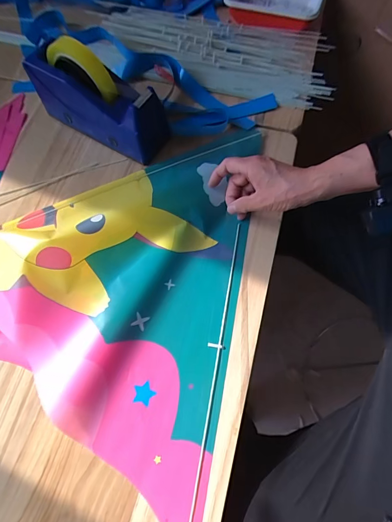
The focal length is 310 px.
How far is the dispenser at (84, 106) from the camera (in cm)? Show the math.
Opposite edges: (23, 61), (169, 138)
Real span ≈ 24.2 cm
Span in pixels = √((169 - 23)² + (138 - 61)²) = 165 px
Distance from the camera = focal length × real span / span in pixels = 310 × 24.2 / 165 = 45.5 cm
